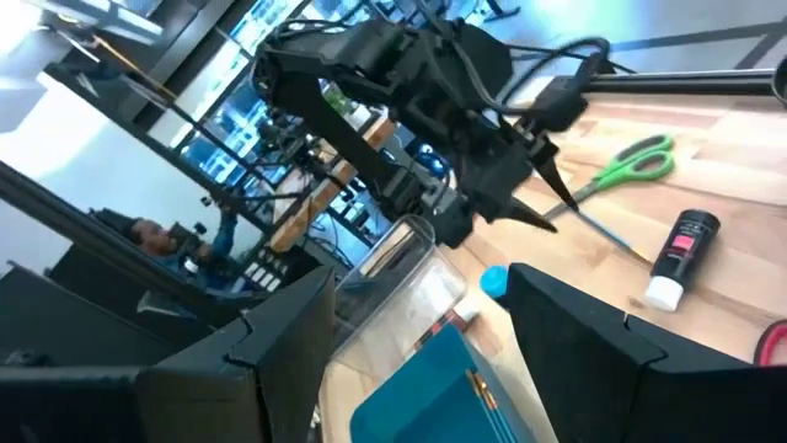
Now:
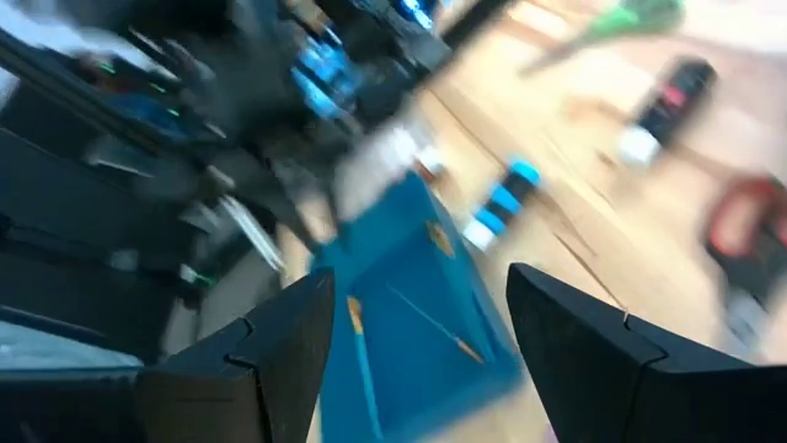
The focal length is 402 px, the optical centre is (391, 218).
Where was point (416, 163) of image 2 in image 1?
[449, 311]
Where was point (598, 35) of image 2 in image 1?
[601, 185]
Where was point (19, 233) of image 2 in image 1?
hidden
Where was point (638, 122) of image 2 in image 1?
[655, 265]
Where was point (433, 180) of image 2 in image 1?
[468, 328]
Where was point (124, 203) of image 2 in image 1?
[156, 351]
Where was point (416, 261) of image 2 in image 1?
[459, 415]
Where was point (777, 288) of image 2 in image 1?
out of view
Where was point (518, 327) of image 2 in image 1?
on the gripper
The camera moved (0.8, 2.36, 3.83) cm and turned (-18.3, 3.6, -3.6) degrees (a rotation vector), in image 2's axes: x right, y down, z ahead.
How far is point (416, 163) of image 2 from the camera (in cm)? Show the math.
Match in image 1: (449, 311)
Lens distortion: small
With the camera's turn undone = (449, 311) rotated by (18.3, -3.6, 3.6) degrees = (420, 183)
Parallax in y = 183 − 163 = 20 px
Pixels from centre = 183 − 218 = -35 px
Depth = (focal length × move down − pixels from centre × move ahead) ÷ parallax = (402 × 2.36 − (-35) × 3.83) ÷ 20 = (948.72 − (-134.05)) ÷ 20 = 1082.77 ÷ 20 = 54.1 cm
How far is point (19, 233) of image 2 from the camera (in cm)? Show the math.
Match in image 1: hidden, so can't triangulate
Estimated depth ≈ 237.5 cm
